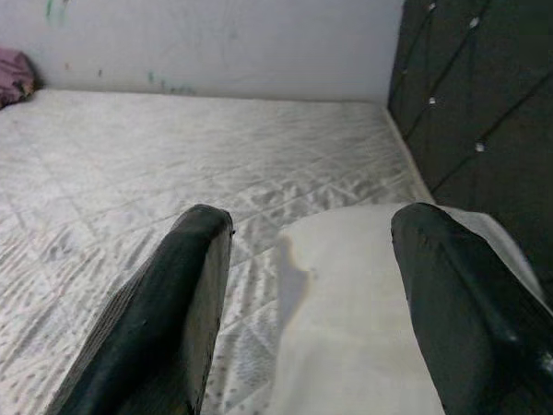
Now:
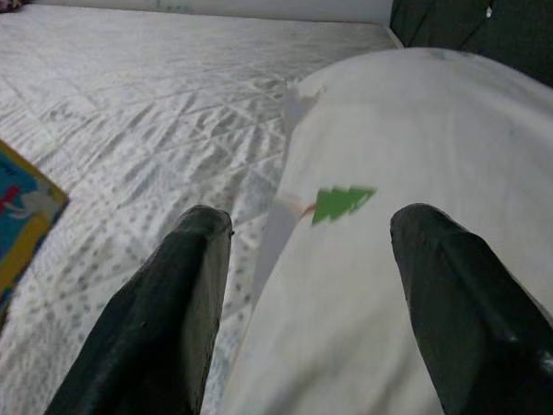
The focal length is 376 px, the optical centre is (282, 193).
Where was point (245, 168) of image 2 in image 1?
[240, 324]
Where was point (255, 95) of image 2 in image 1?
[252, 214]
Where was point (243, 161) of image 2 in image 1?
[238, 314]
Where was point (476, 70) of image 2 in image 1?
hidden
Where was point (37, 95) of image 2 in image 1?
[39, 223]
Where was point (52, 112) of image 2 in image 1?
[53, 249]
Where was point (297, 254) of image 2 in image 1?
out of view
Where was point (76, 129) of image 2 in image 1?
[75, 273]
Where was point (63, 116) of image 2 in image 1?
[63, 253]
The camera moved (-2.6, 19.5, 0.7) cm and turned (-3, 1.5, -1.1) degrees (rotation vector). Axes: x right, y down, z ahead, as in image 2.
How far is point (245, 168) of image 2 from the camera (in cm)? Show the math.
Same point in image 1: (240, 324)
Lens distortion: small
Corrected for the turn = (240, 324) rotated by (3, -1.5, 1.1) degrees = (228, 302)
Shift in y = 302 - 168 = 134 px
Pixels from centre = 302 - 193 = 109 px
Depth = (focal length * move down - pixels from centre * move ahead) / shift = (376 * 19.5 - 109 * 0.7) / 134 = (7332 - 76.3) / 134 = 7255.7 / 134 = 54.1 cm
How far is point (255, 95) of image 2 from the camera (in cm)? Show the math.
Same point in image 1: (252, 214)
Lens distortion: small
Corrected for the turn = (252, 214) rotated by (3, -1.5, 1.1) degrees = (242, 194)
Shift in y = 194 - 95 = 99 px
Pixels from centre = 194 - 193 = 1 px
Depth = (focal length * move down - pixels from centre * move ahead) / shift = (376 * 19.5 - 1 * 0.7) / 99 = (7332 - 0.7) / 99 = 7331.3 / 99 = 74.1 cm
